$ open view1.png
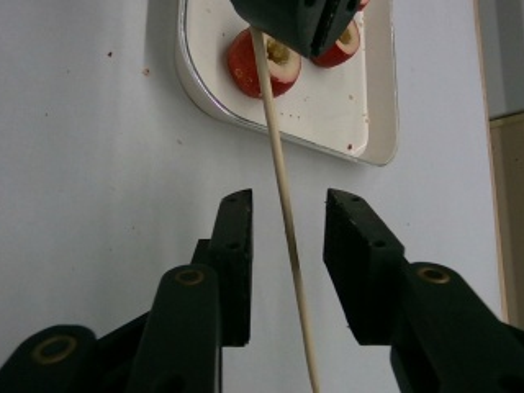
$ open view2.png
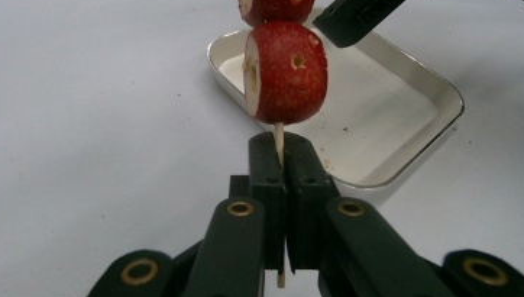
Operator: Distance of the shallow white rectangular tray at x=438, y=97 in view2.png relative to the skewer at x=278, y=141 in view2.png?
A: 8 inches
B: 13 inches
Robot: A
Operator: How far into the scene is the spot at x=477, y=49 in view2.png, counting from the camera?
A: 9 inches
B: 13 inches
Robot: B
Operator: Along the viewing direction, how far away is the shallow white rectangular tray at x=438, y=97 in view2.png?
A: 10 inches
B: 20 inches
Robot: A
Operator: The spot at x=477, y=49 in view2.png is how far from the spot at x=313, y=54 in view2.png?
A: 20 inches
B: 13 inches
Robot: B
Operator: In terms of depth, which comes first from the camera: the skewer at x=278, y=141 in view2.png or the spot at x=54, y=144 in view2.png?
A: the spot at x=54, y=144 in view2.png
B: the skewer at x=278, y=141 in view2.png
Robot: B
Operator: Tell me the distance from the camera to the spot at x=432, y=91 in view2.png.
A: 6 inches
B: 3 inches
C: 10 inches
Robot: C
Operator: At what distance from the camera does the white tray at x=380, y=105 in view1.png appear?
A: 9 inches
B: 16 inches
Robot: A
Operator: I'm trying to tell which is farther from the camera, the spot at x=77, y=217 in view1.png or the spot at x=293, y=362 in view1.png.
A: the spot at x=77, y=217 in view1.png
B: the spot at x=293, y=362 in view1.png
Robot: B
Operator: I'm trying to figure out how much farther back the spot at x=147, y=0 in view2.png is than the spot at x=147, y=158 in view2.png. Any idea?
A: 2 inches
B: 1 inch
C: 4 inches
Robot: C
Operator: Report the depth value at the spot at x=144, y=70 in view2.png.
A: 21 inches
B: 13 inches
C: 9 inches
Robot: C
